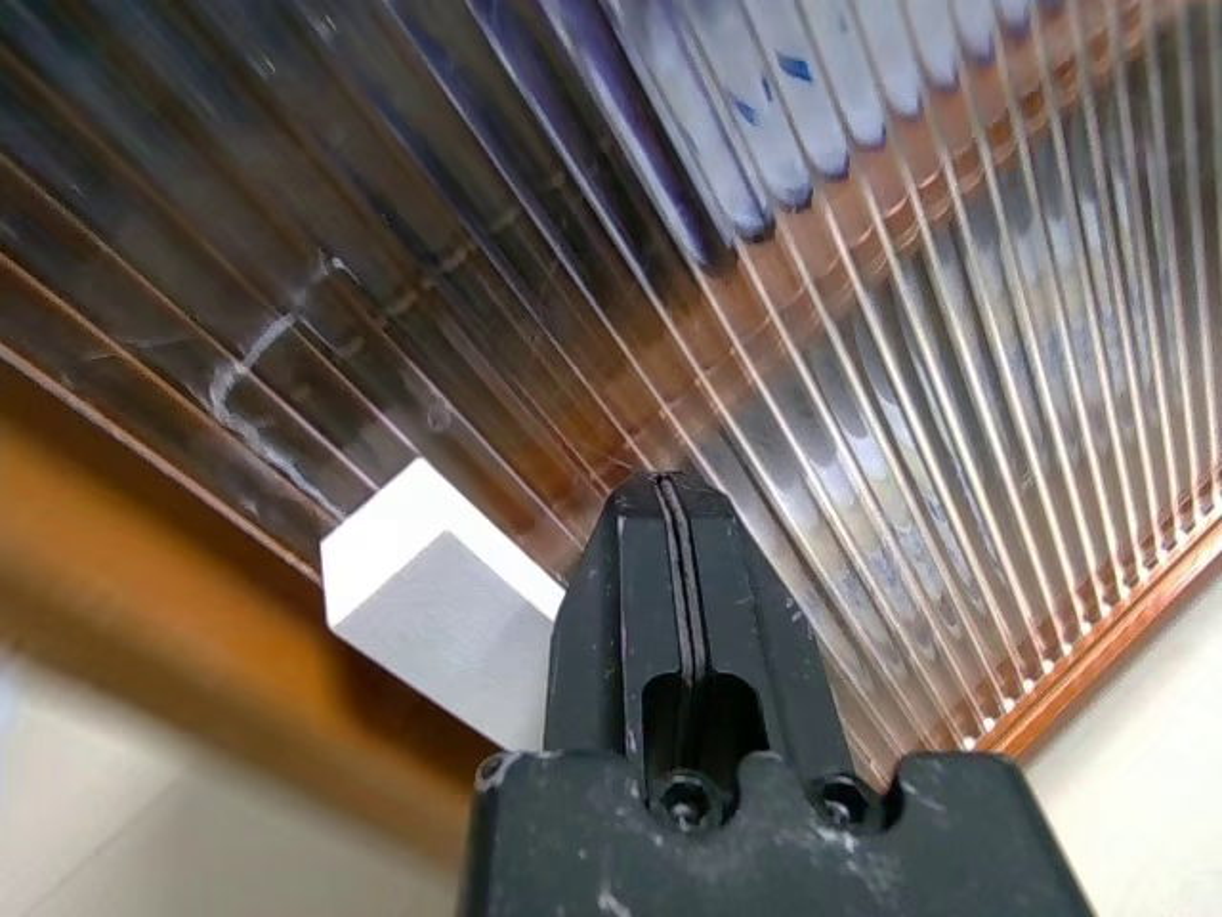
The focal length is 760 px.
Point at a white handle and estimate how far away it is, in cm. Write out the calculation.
Position in the image: (430, 595)
Endpoints: (399, 676), (518, 548)
Size in pixels = √((518 - 399)² + (676 - 548)²) = 175 px
True size ≈ 2.1 cm
Distance = focal length × true size / size in pixels = 760 × 2.1 / 175 = 9.1 cm
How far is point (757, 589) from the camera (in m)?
0.080
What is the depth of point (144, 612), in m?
0.091
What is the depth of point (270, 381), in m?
0.099
